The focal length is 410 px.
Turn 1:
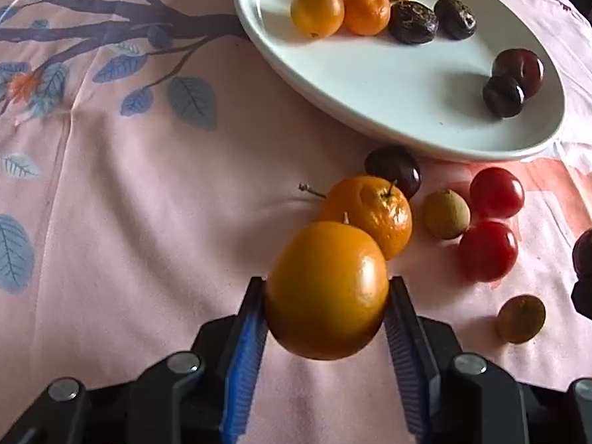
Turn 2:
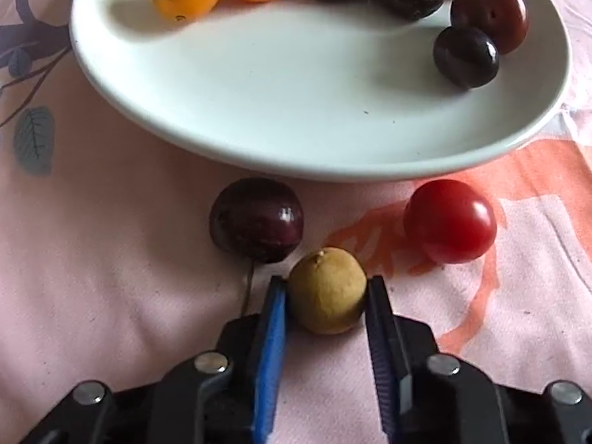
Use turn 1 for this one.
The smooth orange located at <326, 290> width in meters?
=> 0.033 meters
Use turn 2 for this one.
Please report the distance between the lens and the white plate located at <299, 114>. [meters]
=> Looks like 0.162 meters.
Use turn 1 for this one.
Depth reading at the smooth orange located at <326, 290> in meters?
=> I'd say 0.100 meters.
